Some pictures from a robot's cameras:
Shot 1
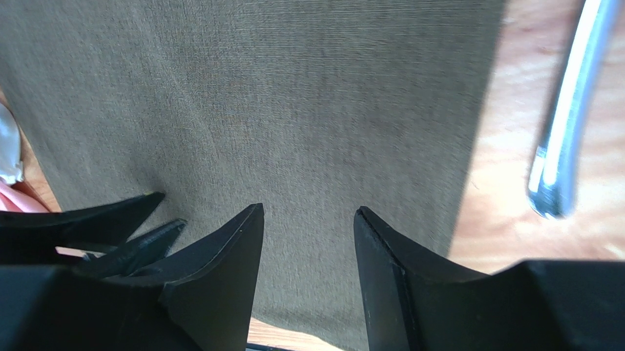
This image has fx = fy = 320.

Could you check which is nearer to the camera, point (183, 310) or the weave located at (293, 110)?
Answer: point (183, 310)
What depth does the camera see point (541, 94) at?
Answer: approx. 5.9 in
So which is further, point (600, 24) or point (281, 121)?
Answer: point (281, 121)
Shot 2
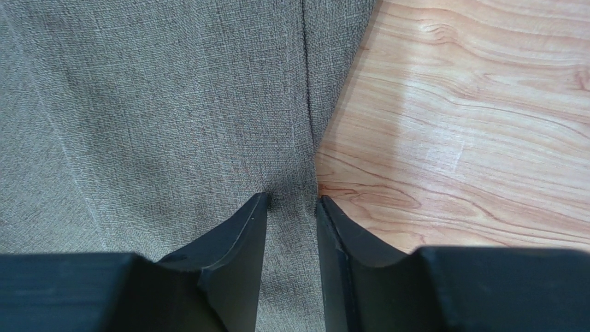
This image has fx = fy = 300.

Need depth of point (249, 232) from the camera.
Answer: approx. 3.8 in
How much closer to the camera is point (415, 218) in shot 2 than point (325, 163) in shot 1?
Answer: 2.9 in
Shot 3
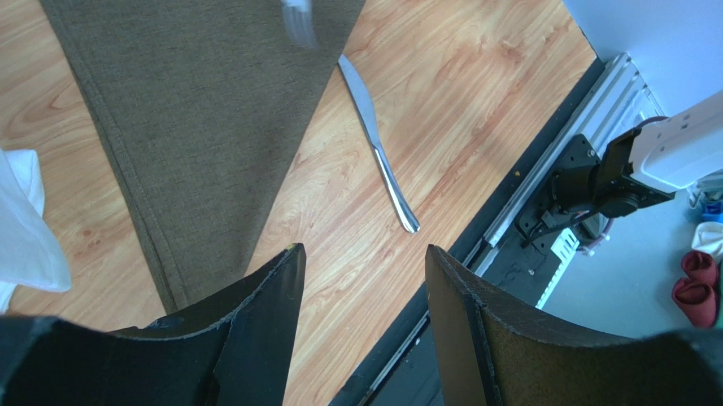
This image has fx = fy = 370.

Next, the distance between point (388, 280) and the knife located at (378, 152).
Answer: approx. 5.8 in
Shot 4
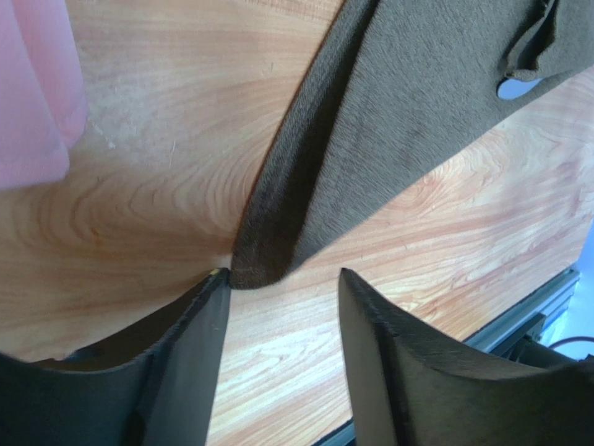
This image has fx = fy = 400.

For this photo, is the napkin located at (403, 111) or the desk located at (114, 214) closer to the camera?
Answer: the desk
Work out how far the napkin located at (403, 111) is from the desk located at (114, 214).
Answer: approx. 5.4 in
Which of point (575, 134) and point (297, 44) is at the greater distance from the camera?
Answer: point (575, 134)
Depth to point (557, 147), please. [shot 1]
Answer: approx. 6.1 in
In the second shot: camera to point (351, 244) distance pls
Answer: approx. 3.3 in
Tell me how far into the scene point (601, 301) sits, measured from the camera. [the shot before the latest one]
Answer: approx. 22.0 in
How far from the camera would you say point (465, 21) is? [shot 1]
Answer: approx. 5.9 in
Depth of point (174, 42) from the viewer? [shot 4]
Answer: approx. 4.4 in
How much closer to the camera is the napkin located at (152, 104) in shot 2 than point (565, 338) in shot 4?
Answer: 24.4 in
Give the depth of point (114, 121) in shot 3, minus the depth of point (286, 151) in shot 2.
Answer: 7.1 in
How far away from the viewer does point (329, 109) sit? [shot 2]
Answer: approx. 5.3 in
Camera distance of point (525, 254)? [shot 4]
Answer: approx. 17.3 in
